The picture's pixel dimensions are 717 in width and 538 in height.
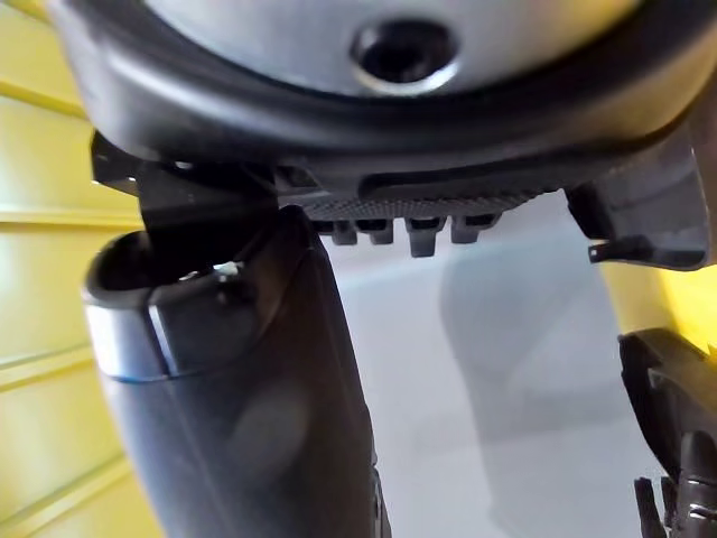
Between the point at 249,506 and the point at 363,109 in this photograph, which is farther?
the point at 249,506

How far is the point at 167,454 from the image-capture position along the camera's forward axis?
0.069 m

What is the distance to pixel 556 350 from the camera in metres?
0.164

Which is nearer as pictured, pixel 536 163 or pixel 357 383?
pixel 536 163

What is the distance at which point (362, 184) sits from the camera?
0.210ft

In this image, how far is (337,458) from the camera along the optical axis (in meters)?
0.076

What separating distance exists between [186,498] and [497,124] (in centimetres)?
9.6

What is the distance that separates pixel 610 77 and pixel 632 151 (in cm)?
2.0

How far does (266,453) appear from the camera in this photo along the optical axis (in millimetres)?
66

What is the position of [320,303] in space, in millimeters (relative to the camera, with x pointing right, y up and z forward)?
(-10, -7, 76)

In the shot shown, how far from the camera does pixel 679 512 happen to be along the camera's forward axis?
9.3cm

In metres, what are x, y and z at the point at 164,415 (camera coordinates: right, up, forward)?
(-0.038, -0.027, 0.064)

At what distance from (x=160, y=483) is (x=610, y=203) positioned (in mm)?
123

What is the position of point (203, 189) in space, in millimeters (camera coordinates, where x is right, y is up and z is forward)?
(-30, 16, 63)

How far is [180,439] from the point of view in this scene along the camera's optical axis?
0.066m

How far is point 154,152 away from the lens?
0.061m

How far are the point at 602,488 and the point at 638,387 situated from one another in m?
0.097

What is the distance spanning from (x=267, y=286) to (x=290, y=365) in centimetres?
1.7

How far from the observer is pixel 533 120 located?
0.052 m

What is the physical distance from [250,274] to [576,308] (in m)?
0.158
